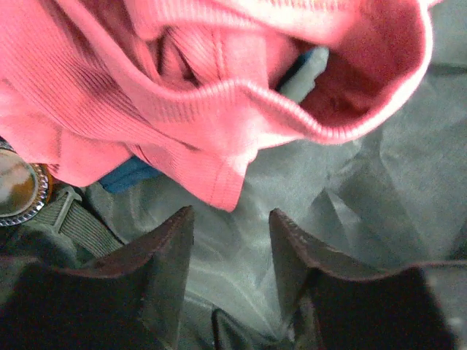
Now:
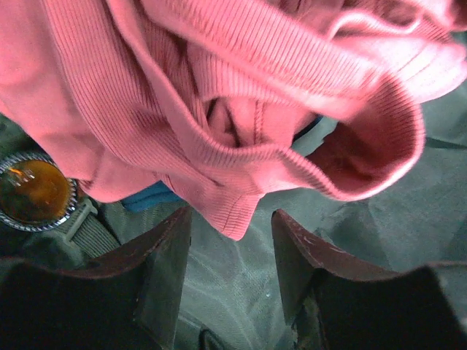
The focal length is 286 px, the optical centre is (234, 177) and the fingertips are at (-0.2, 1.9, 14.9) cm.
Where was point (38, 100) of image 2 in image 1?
out of view
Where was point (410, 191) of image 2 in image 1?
[428, 133]
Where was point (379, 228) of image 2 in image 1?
[395, 180]
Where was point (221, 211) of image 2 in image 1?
[205, 179]
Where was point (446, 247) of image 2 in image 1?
out of view
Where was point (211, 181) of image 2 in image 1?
[181, 144]
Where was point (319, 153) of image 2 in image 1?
[311, 98]
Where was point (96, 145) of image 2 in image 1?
[53, 122]
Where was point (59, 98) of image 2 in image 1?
out of view
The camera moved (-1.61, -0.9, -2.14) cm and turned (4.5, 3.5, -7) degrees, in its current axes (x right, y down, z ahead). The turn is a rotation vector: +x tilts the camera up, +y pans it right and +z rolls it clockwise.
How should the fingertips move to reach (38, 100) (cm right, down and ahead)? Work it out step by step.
In image 1: out of view, so can't triangulate
Depth: about 13.3 cm
Right of the camera: about -9.3 cm
Down from the camera: about -3.6 cm
From the fingertips = (right, down, depth) - fingertips = (-9.3, -3.6, 13.3) - (-0.2, 1.9, 14.9) = (-9.1, -5.5, -1.6) cm
Between the fingers? no
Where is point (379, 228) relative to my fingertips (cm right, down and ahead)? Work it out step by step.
In image 1: (395, 180)
Lens distortion: small
Corrected for the turn = (395, 180) rotated by (-4.5, -3.5, 7) degrees = (371, 220)
Shift in x = 371 - 379 = -8 px, too small to triangulate
Depth: about 19.2 cm
Right of the camera: about 9.9 cm
Down from the camera: about 3.5 cm
From the fingertips = (right, down, depth) - fingertips = (9.9, 3.5, 19.2) - (-0.2, 1.9, 14.9) = (10.1, 1.6, 4.3) cm
Between the fingers? no
